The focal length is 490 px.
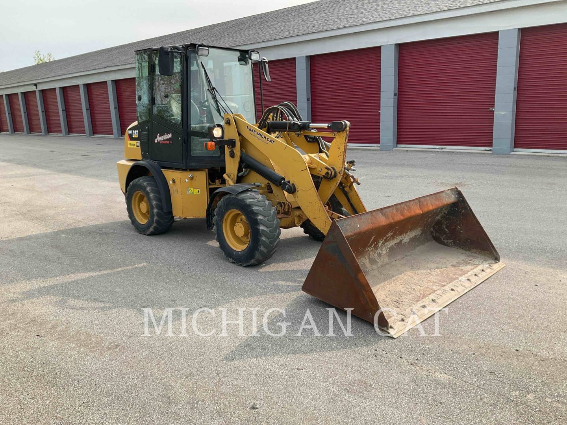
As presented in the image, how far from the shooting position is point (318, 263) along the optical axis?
4.50 metres

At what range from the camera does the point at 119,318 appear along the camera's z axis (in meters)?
4.55

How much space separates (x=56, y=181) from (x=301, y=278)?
33.5 ft

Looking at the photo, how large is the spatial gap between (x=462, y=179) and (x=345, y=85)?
871 centimetres

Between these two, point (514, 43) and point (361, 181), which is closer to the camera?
point (361, 181)

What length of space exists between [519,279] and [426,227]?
1117mm

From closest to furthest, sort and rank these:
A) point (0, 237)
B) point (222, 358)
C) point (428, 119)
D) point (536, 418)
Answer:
point (536, 418) < point (222, 358) < point (0, 237) < point (428, 119)

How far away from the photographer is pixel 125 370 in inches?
144

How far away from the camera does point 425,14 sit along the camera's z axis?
15.7 m

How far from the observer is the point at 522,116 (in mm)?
14883

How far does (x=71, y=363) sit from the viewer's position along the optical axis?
12.4 feet

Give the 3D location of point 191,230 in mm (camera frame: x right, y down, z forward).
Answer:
(-1426, 285, 7652)

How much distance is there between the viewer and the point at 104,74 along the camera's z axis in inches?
1179

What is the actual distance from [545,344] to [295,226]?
313 centimetres

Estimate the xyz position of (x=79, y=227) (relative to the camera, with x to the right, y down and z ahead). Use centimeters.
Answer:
(-335, 25, 808)

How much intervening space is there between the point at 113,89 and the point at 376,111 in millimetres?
18358

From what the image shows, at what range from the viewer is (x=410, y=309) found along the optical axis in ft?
14.3

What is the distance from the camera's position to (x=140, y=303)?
488 centimetres

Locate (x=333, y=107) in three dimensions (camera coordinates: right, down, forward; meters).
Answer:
(1.99, -4.17, 19.50)

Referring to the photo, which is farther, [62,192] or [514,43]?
[514,43]

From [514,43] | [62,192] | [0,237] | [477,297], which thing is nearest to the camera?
[477,297]

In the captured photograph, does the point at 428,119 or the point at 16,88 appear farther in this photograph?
the point at 16,88

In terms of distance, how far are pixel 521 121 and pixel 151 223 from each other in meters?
12.4
